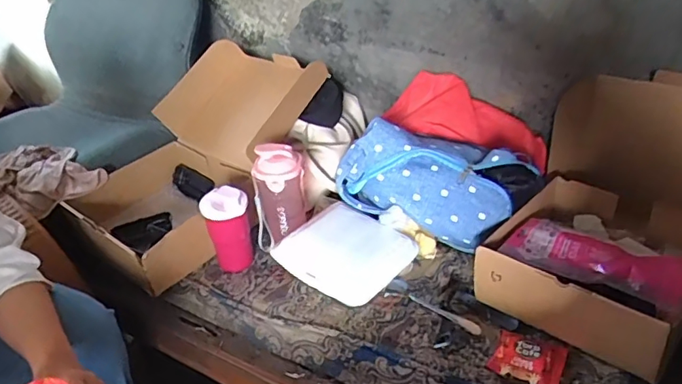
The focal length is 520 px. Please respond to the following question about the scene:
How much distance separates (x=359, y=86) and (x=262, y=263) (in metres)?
0.459

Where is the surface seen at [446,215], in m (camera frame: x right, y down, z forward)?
(0.164, 0.036, 0.805)

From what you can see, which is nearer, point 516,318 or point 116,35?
point 516,318

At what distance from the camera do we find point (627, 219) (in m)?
0.824

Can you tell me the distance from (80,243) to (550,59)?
0.881 m

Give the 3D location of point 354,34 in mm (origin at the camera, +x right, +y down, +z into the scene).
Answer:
(27, -322, 1059)

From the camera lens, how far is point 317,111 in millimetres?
1003

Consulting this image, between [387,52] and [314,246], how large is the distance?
1.567 ft

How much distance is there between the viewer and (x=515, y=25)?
33.14 inches

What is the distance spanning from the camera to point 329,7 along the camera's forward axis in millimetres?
1038

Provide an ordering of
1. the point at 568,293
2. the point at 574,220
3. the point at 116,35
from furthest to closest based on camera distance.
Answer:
the point at 116,35
the point at 574,220
the point at 568,293

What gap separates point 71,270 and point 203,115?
0.373m

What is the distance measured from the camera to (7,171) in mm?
944

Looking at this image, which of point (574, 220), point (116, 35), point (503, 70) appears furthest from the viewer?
point (116, 35)

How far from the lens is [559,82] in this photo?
93.9 cm

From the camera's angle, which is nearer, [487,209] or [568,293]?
[568,293]

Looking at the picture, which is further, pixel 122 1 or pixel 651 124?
pixel 122 1

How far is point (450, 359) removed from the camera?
2.254 feet

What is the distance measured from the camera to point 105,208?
3.106 ft

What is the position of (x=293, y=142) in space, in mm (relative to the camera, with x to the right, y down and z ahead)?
(-91, -95, 992)

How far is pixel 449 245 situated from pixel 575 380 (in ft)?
0.966

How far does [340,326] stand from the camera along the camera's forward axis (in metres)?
0.754

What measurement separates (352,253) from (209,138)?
0.424 metres
